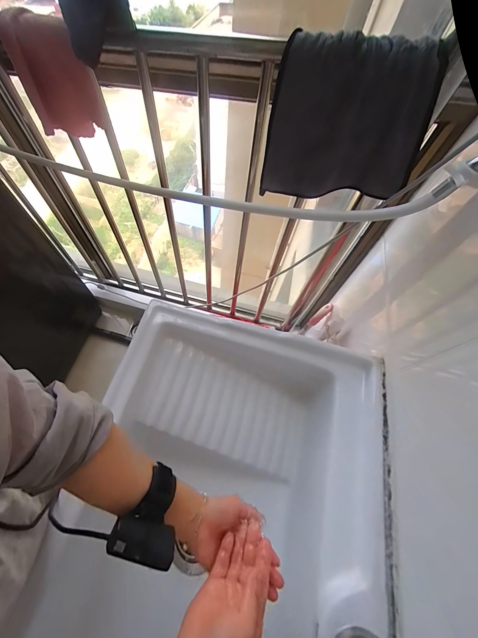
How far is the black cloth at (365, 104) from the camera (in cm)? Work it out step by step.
Edge pixels: (270, 112), (433, 111)
Physical size ~ 28.2 cm
Size in the image = sqrt((433 - 270)**2 + (112 - 111)**2) = 163 px
Focal length ~ 270 px
Depth = focal length * physical size / size in the image = 270 * 28.2 / 163 = 46.7 cm
